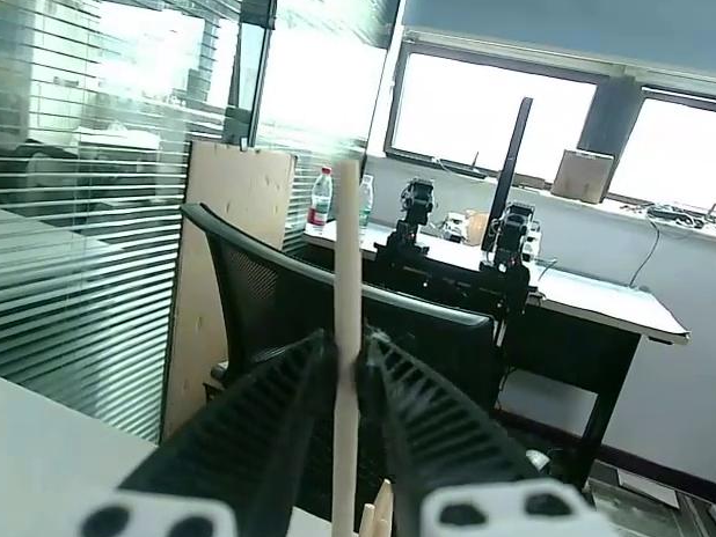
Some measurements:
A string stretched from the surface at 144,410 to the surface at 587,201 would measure 5.2 feet.
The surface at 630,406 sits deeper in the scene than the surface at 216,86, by 3.0 feet.
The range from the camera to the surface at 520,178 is 6.7 feet.
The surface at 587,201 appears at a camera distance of 6.2 feet.
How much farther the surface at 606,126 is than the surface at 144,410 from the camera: 3.0 feet.
